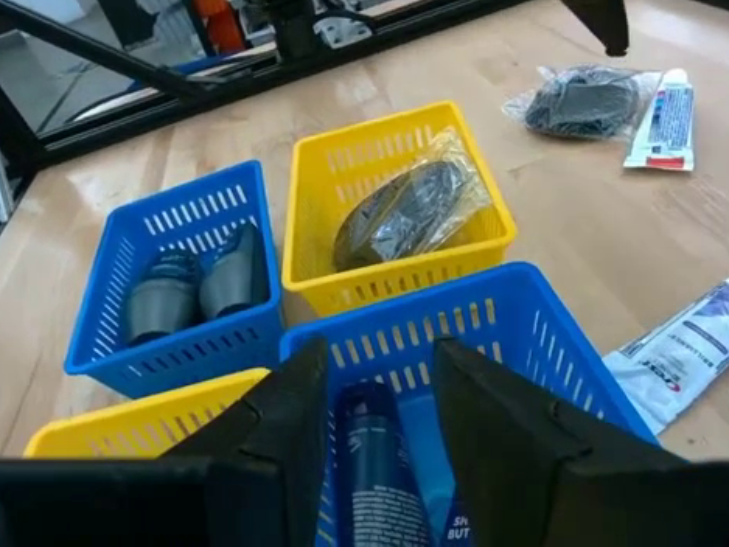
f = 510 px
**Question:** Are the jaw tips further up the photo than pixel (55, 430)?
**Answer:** Yes

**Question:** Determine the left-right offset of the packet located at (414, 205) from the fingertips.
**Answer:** Right: 3.7 cm

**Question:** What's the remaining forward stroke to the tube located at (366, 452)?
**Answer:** 6.3 cm

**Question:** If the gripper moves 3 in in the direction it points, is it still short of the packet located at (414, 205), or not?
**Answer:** Yes

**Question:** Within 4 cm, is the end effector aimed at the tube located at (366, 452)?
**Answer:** No

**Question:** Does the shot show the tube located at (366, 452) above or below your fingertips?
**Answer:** Below

